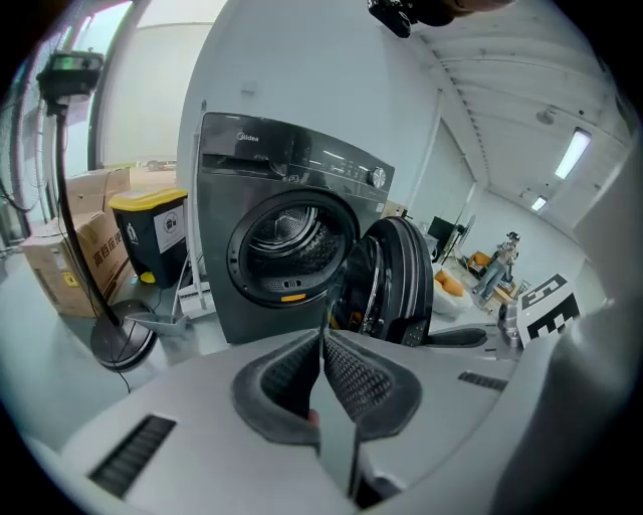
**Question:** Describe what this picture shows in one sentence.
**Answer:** A fisheye view over a gripper shows a dark Midea front-loading washing machine with its door open in a bright white room, with a bin and cardboard boxes to the left and a person in the background on the right.

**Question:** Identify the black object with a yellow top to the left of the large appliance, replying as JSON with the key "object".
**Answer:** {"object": "bin"}

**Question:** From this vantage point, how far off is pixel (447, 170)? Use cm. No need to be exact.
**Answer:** 230 cm

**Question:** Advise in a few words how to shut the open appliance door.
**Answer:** Push its outer edge until it latches.

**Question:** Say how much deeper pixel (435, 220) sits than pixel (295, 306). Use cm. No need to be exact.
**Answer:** 177 cm

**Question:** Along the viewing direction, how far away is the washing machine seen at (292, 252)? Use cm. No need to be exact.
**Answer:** 64 cm

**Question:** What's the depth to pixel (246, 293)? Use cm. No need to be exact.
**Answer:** 51 cm

